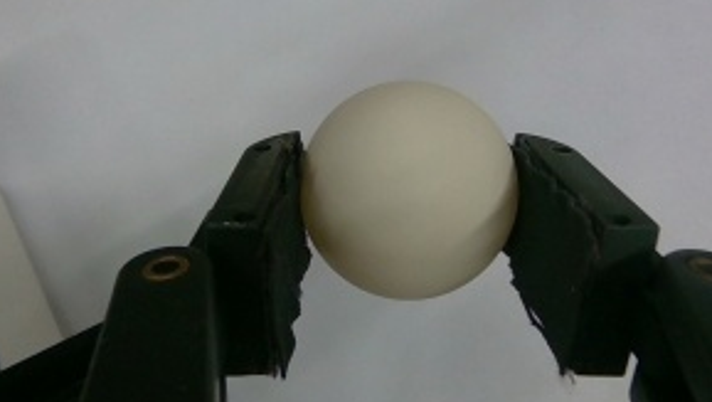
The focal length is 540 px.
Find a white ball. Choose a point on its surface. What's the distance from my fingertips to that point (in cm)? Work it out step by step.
Where the fingertips would meet: pixel (402, 196), depth ≈ 11.4 cm
White ball: pixel (410, 173), depth ≈ 8.9 cm
Forward = object depth - fingertip depth = 8.9 - 11.4 = -2.5 cm
Right of the fingertips ≈ -0.1 cm
Down from the fingertips ≈ -0.5 cm
Distance = sqrt(forward^2 + right^2 + down^2) = sqrt((-2.5)^2 + (-0.1)^2 + (-0.5)^2) = 2.6 cm
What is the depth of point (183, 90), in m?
0.231
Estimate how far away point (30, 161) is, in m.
0.223
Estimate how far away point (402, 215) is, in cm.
8.8
